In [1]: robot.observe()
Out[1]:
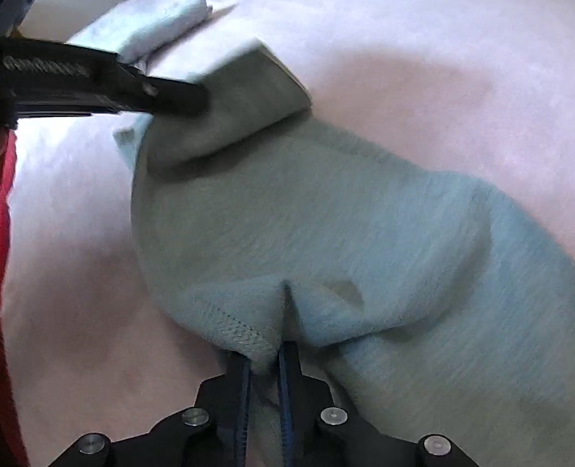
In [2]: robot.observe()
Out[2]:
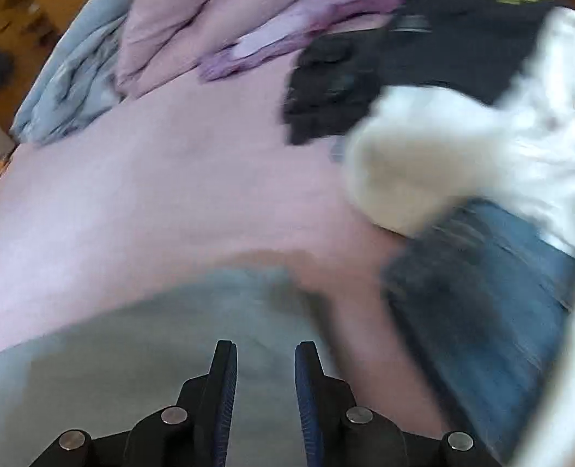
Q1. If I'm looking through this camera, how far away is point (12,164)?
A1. ~988 mm

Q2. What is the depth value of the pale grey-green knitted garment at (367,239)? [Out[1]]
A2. ~144 mm

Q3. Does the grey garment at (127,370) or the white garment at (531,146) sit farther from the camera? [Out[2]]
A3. the grey garment

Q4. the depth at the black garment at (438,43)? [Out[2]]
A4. ~210 mm

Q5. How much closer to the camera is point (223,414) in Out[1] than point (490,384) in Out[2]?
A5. 51 mm

